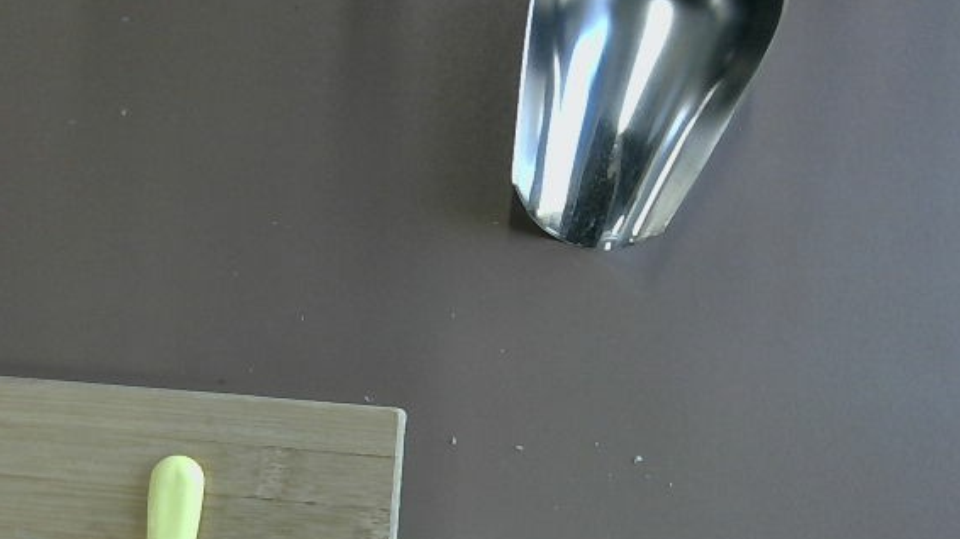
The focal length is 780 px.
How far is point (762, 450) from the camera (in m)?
0.34
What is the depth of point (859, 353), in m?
0.34
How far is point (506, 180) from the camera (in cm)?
34.9
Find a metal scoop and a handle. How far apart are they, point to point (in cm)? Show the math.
Metal scoop: at (643, 56), depth ≈ 32.6 cm
Handle: at (175, 494), depth ≈ 32.7 cm
Gap across the image ≈ 26.7 cm
Depth gap = 32.7 − 32.6 = 0.1 cm
Straight-line distance = √(gap across the image² + depth gap²) = √(26.7² + 0.1²) = 26.7 cm
